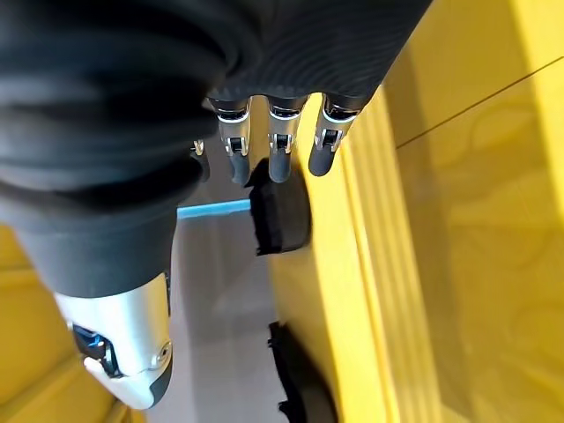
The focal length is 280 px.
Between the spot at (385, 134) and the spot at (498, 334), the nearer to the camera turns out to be the spot at (385, 134).
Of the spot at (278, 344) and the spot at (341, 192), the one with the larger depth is the spot at (278, 344).
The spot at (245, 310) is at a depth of 37 inches.
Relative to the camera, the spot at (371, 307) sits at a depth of 8 inches.
